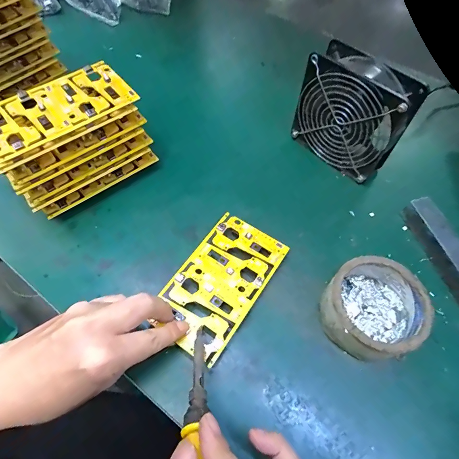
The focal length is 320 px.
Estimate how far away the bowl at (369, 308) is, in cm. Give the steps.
Endpoints: (319, 308), (433, 308)
Actual size ≈ 10.7 cm
Size in the image = 433 − 319 = 114 px
Distance from the camera = focal length × actual size ÷ size in the image = 320 × 10.7 ÷ 114 = 30.0 cm
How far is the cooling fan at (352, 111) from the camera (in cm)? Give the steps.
Endpoints: (308, 59), (409, 124)
Actual size ≈ 14.1 cm
Size in the image = √((409 − 308)² + (124 − 59)²) = 120 px
Distance from the camera = focal length × actual size ÷ size in the image = 320 × 14.1 ÷ 120 = 37.6 cm
